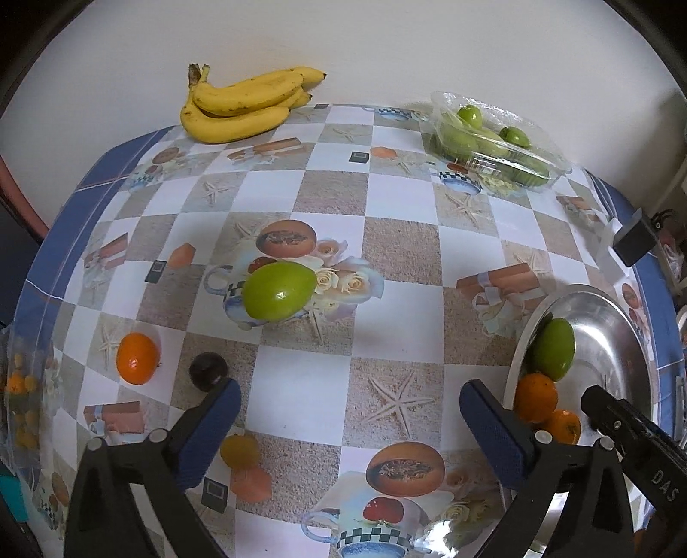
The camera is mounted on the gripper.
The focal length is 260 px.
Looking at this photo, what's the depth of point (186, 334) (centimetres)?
The depth is 17.9 cm.
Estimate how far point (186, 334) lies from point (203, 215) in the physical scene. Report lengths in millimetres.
Just about 123 mm.
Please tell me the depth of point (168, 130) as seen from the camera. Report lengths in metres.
I'd estimate 0.329 m.
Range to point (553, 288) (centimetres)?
The camera is 19.8 cm from point (553, 288).
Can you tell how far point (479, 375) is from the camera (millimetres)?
About 168 mm from the camera.
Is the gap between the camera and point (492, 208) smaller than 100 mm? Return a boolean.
False
